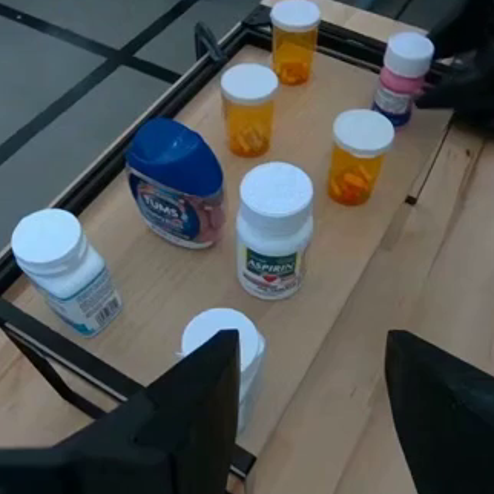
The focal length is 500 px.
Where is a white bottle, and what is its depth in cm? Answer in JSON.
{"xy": [60, 263], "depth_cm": 27.8}
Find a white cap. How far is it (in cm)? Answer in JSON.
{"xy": [306, 19], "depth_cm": 44.4}
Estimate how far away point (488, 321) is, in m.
0.529
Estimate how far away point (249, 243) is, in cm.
30.9
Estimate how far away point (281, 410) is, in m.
0.315
